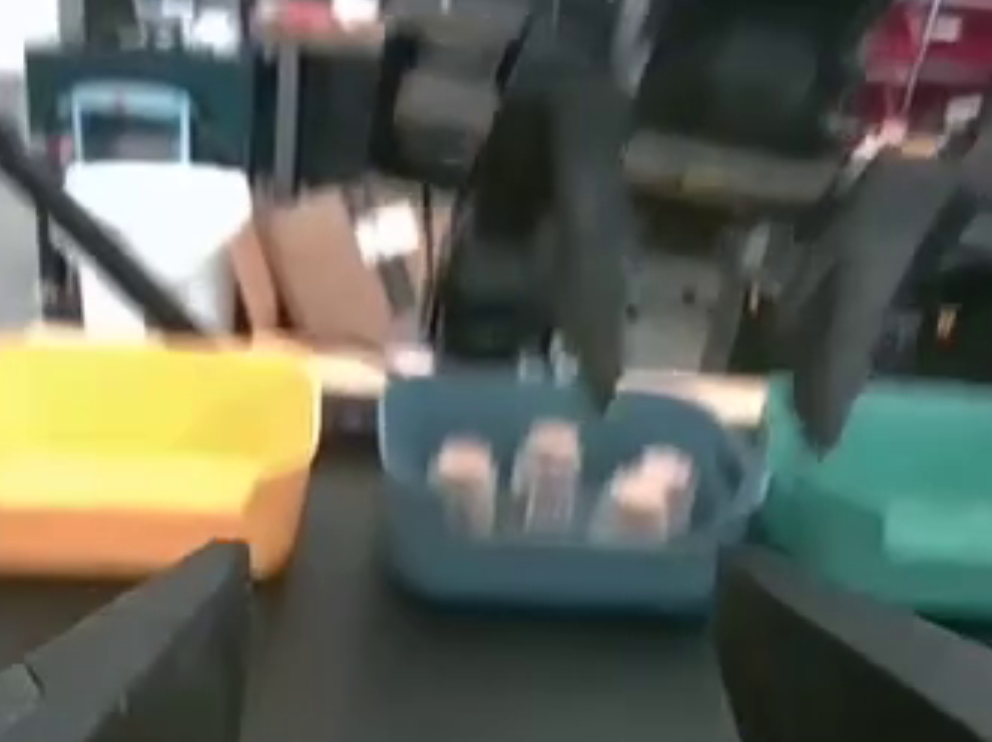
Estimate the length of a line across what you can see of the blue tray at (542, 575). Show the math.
Physical size: about 19.5 cm
Edges: (384, 485), (757, 505)
Apparent size = sqrt((757 - 384)^2 + (505 - 485)^2) = 374 px
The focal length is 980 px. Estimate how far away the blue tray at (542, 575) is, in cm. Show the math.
Depth = focal length * physical size / apparent size = 980 * 19.5 / 374 = 51.1 cm
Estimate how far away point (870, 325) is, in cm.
22.3
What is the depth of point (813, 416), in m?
0.221
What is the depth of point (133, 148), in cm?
255.6
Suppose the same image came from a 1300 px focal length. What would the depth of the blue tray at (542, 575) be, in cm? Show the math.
Depth = focal length * physical size / apparent size = 1300 * 19.5 / 374 = 67.8 cm
